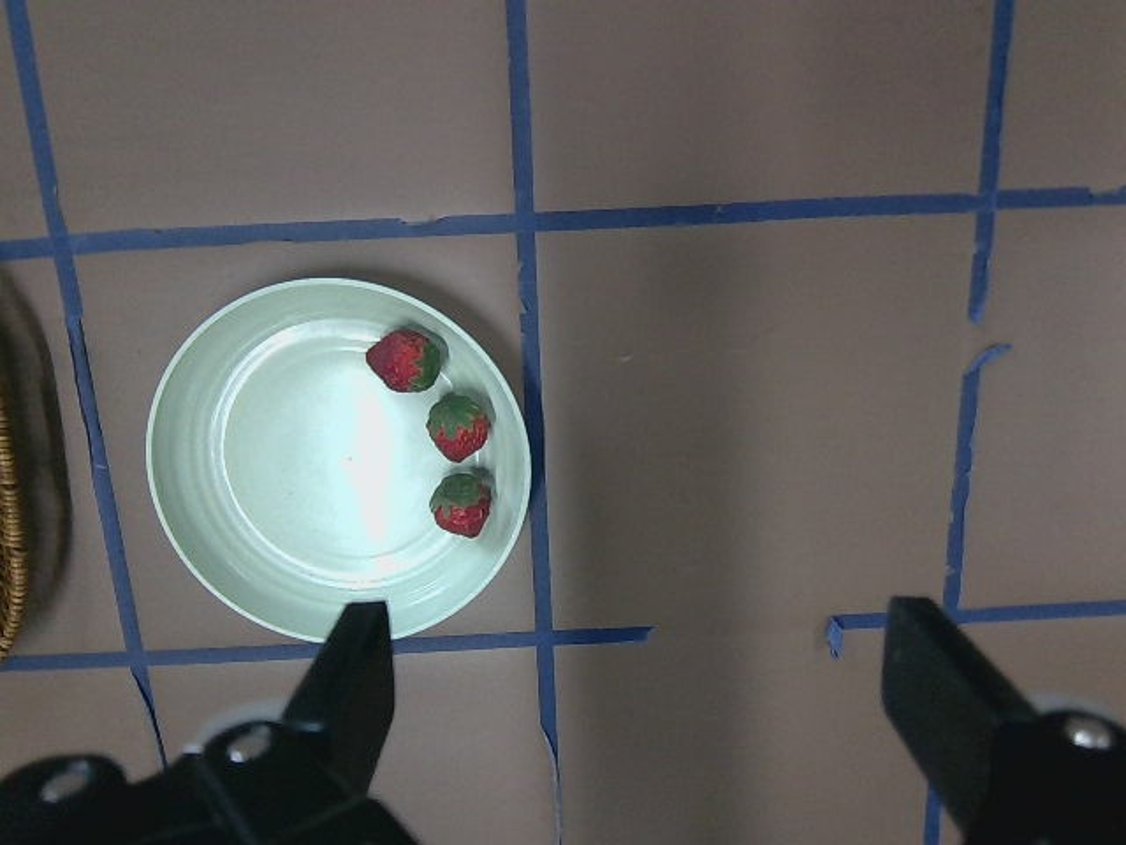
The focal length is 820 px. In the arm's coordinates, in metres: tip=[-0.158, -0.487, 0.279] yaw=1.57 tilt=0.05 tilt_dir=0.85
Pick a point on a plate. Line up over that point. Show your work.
Plate: at (284, 474)
Going straight down, the gripper lands at: (590, 363)
Gap right in the image: about -0.167 m
Gap up in the image: about -0.057 m
Image right, in the arm's axes = (cos(yaw), sin(yaw)) = (cos(1.57), sin(1.57)) = (0.001, 1.000)
Image up, in the arm's axes = (-sin(yaw), cos(yaw)) = (-1.000, 0.001)
Move = gap right * image right + gap up * image up = -0.167 * (0.001, 1.000) + (-0.057) * (-1.000, 0.001) = (0.057, -0.167) m
New position = tip + move = (-0.158, -0.487) + (0.057, -0.167) = (-0.101, -0.654) m
Length of the move = sqrt(0.057^2 + (-0.167)^2) = 0.176 m
Already lined up (within 0.02 m)? 0.176 >= 0.02, so no
